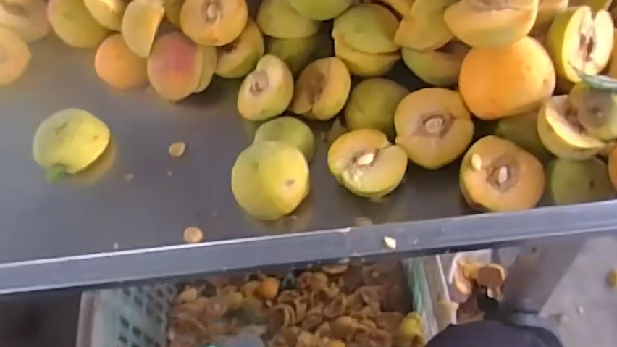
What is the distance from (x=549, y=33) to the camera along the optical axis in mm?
463

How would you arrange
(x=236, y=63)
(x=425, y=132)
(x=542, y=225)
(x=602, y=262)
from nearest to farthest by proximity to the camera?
(x=542, y=225) < (x=425, y=132) < (x=236, y=63) < (x=602, y=262)

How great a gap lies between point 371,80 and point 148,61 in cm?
21.3

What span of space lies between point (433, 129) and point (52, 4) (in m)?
0.401

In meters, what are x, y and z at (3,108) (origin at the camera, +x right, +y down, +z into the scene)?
(-0.297, -0.065, 0.588)

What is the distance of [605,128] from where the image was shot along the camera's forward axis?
0.421 meters

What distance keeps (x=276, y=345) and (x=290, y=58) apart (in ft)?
1.202

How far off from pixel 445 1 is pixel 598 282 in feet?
1.850

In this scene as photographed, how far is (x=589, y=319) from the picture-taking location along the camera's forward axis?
31.73 inches

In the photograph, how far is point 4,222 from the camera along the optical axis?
21.02 inches

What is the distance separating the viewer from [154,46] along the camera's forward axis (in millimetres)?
551

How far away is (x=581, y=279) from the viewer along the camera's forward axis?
844 millimetres

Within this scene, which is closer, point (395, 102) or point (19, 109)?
point (395, 102)

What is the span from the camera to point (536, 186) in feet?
1.479

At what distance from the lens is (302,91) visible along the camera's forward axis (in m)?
0.535

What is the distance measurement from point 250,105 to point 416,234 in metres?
0.199

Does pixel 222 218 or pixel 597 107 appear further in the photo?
pixel 222 218

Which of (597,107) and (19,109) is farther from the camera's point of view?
(19,109)

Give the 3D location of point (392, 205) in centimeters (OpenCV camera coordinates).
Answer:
(7.4, 2.7, 50.5)

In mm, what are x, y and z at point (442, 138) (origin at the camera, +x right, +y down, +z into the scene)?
(112, -29, 473)

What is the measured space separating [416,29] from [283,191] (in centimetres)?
17.2

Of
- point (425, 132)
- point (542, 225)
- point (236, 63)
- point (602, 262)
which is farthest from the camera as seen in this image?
point (602, 262)

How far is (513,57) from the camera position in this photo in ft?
1.429
